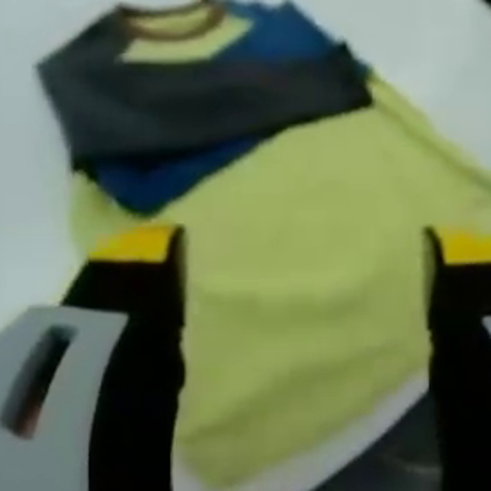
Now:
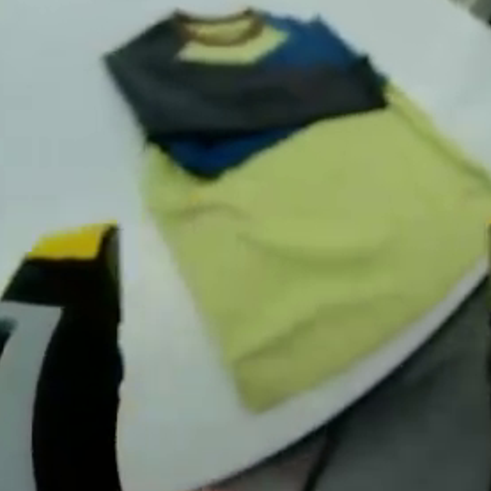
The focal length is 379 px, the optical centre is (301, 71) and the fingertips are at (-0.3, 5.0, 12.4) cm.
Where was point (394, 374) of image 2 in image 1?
[373, 449]
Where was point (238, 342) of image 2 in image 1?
[193, 415]
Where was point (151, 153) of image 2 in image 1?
[78, 183]
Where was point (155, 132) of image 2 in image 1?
[82, 157]
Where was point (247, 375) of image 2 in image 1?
[204, 453]
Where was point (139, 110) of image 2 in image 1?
[69, 130]
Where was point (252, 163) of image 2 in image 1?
[201, 189]
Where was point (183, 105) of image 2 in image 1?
[121, 119]
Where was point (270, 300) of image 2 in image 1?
[230, 362]
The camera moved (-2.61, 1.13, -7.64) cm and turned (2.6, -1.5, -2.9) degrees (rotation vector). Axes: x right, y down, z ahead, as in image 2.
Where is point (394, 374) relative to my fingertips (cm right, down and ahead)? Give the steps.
Match in image 1: (373, 449)
Lens distortion: too large to triangulate
Depth ≈ 21.4 cm
Right of the camera ≈ 7.1 cm
Down from the camera ≈ 23.4 cm
Offset = (right, down, depth) - fingertips = (7.1, 23.4, 21.4) - (-0.3, 5.0, 12.4) = (7.4, 18.4, 9.0) cm
If I closed now, would that point be between the fingertips? no
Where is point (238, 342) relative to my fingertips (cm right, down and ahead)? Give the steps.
Match in image 1: (193, 415)
Lens distortion: too large to triangulate
Depth ≈ 20.7 cm
Right of the camera ≈ -4.3 cm
Down from the camera ≈ 18.6 cm
Offset = (right, down, depth) - fingertips = (-4.3, 18.6, 20.7) - (-0.3, 5.0, 12.4) = (-4.0, 13.6, 8.3) cm
If I closed now, would that point be between the fingertips? no
